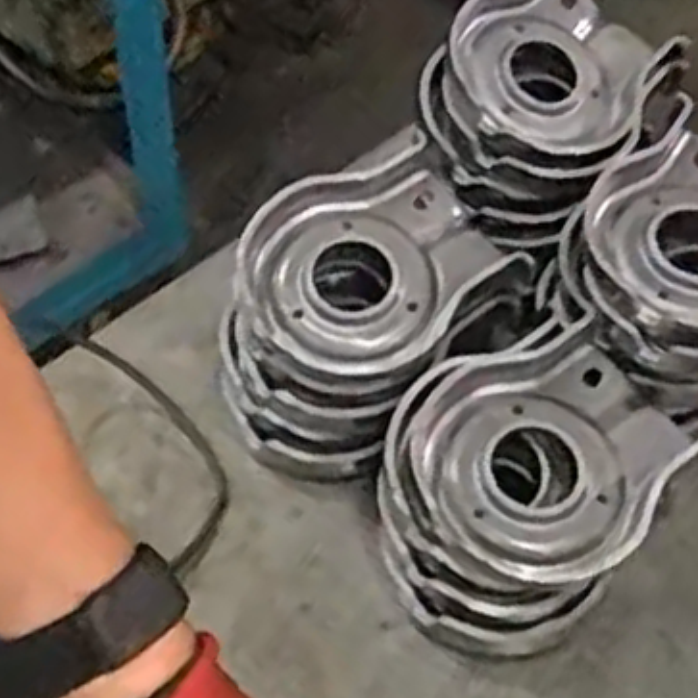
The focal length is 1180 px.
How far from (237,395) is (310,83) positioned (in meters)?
1.66

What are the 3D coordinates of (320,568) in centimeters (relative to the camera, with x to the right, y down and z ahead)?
(-1.3, 10.1, 55.5)

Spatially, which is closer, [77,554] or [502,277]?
[77,554]

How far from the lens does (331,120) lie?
219.6 centimetres

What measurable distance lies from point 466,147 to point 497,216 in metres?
0.04

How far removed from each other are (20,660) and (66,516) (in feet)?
0.15

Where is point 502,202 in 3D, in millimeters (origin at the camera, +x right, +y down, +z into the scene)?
(80, -76, 609)

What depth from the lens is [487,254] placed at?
0.57 meters

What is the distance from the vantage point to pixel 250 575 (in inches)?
21.71

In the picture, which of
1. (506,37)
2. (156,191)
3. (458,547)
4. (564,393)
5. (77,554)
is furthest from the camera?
(156,191)

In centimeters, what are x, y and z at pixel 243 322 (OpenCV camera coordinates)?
(-4.9, -1.3, 55.0)

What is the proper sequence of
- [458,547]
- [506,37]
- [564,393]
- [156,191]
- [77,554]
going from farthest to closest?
[156,191], [506,37], [564,393], [458,547], [77,554]

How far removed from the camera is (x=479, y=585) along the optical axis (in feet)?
1.64

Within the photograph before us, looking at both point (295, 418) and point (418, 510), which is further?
point (295, 418)

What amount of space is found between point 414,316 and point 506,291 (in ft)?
0.15

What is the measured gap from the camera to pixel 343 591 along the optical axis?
54.8 centimetres

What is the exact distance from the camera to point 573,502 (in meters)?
0.51

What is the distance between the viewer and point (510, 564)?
49.2 centimetres

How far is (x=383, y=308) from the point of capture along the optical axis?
1.849 feet

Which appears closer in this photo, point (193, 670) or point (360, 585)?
point (193, 670)

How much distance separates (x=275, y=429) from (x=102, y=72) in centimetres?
145.1

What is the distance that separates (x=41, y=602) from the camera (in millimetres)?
344

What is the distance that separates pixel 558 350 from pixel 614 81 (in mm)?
174
